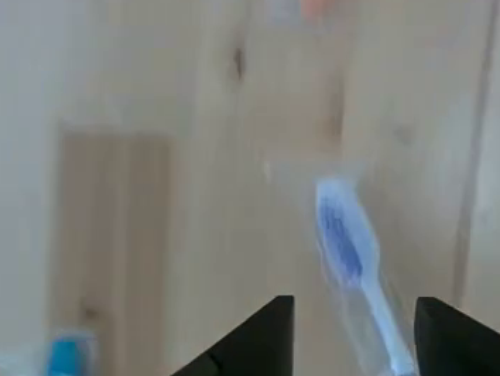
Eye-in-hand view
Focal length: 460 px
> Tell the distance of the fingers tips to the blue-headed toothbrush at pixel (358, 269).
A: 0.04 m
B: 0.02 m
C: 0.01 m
A
